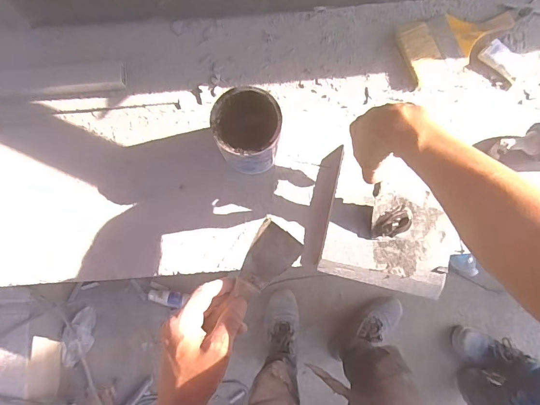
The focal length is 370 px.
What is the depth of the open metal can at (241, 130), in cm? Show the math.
Edge pixels: (245, 85), (245, 173)
True span parallel to the image plane ~ 13.6 cm
Apparent span = 173 - 85 = 88 px
Depth = focal length * true span / apparent span = 370 * 13.6 / 88 = 57.2 cm
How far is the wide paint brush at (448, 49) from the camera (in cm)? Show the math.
Edge pixels: (399, 52), (515, 20)
True span parallel to the image plane ~ 20.5 cm
Apparent span = sqrt((515 - 399)**2 + (52 - 20)**2) = 120 px
Depth = focal length * true span / apparent span = 370 * 20.5 / 120 = 63.2 cm
